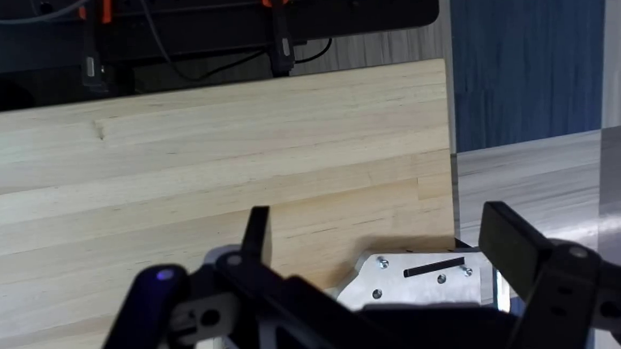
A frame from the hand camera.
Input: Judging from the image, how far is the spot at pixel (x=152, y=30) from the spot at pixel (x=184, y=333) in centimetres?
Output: approximately 40.8cm
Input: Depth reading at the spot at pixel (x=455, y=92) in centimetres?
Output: approximately 136.1cm
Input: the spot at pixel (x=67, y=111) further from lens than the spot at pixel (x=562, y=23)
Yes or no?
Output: no
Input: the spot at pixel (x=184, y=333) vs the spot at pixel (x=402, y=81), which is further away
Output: the spot at pixel (x=402, y=81)
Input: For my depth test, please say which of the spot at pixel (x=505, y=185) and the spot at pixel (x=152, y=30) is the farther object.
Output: the spot at pixel (x=505, y=185)
